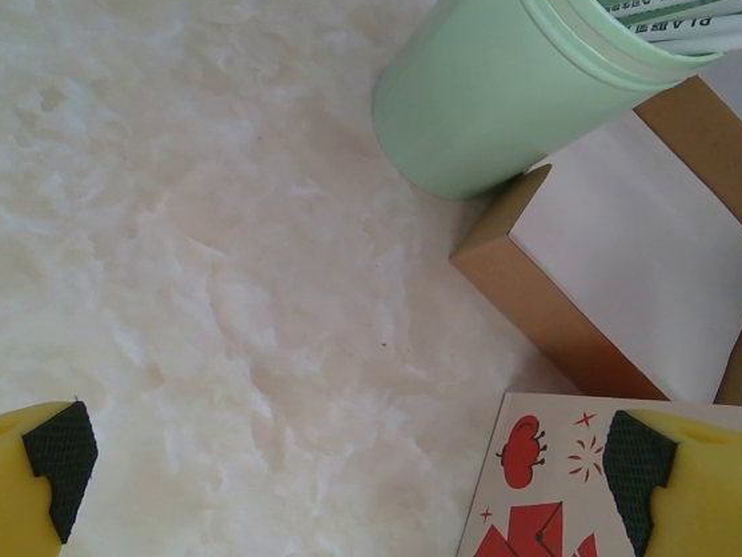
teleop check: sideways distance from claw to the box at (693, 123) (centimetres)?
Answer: Right 24.7 centimeters.
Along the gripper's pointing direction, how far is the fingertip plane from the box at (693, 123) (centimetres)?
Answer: 30.5 centimeters.
